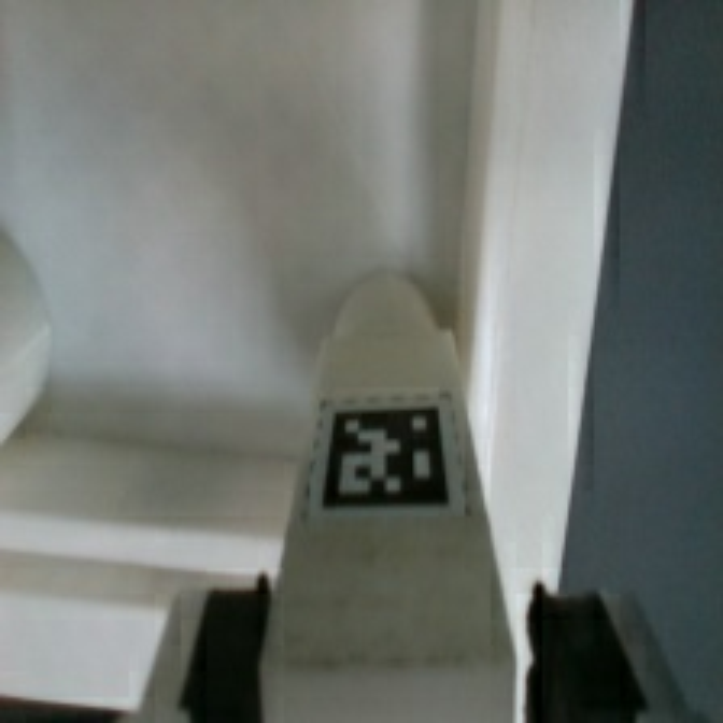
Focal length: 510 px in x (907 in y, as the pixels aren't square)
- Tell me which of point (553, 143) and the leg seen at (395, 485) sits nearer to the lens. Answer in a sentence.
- When point (553, 143) and the leg seen at (395, 485) are compared by distance to the camera, the closer is the leg seen at (395, 485).
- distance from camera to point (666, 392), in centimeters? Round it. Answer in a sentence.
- Point (666, 392) sits 16 cm from the camera.
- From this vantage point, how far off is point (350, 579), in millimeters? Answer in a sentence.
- In this image, the depth of point (350, 579) is roughly 72 mm.
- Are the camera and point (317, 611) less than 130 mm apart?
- yes
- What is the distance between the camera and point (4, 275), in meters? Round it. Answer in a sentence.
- Point (4, 275) is at a depth of 0.14 m.
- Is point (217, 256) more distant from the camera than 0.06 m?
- yes
